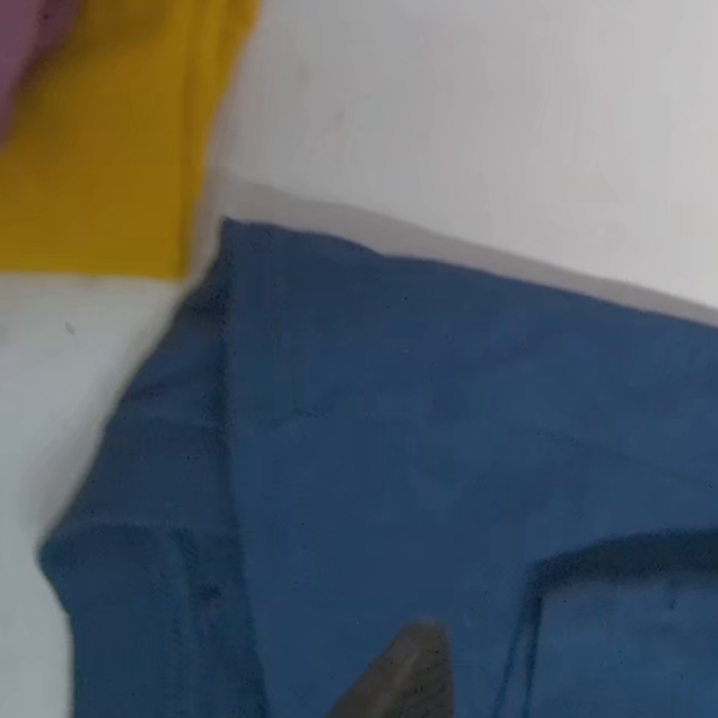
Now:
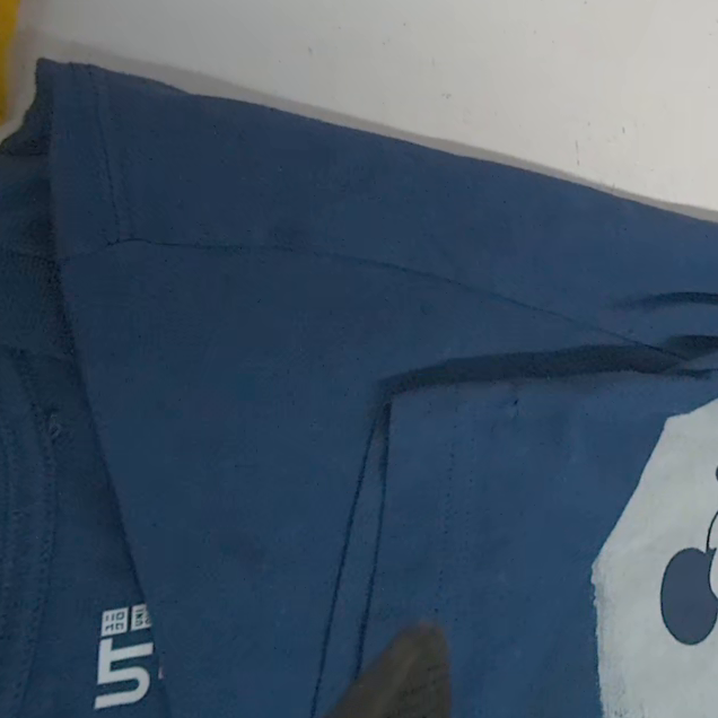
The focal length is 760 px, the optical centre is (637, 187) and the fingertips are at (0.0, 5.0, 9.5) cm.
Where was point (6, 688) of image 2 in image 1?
out of view
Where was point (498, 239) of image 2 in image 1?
[661, 403]
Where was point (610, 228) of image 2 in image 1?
out of view
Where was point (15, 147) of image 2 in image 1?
[197, 304]
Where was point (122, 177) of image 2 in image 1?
[293, 344]
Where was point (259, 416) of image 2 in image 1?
[409, 607]
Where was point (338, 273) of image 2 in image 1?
[496, 444]
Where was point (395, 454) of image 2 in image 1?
[543, 655]
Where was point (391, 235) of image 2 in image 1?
[552, 400]
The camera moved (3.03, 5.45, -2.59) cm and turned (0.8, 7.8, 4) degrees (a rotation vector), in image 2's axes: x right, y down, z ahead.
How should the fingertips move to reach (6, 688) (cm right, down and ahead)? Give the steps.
Same point in image 1: out of view, so can't triangulate
Depth ≈ 18.4 cm
Right of the camera ≈ -15.4 cm
Down from the camera ≈ 11.4 cm
Offset = (right, down, depth) − fingertips = (-15.4, 11.4, 18.4) − (0.0, 5.0, 9.5) = (-15.4, 6.4, 8.9) cm
Between the fingers? no
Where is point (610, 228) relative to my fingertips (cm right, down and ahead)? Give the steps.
Same point in image 1: out of view, so can't triangulate
Depth ≈ 30.8 cm
Right of the camera = (x − centre x) × depth ÷ focal length = (610 − 637) × 30.8 ÷ 760 = -1.1 cm
Down from the camera = (y − centre y) × depth ÷ focal length = (228 − 187) × 30.8 ÷ 760 = 1.7 cm
Offset = (right, down, depth) − fingertips = (-1.1, 1.7, 30.8) − (0.0, 5.0, 9.5) = (-1.1, -3.3, 21.3) cm
Between the fingers? no
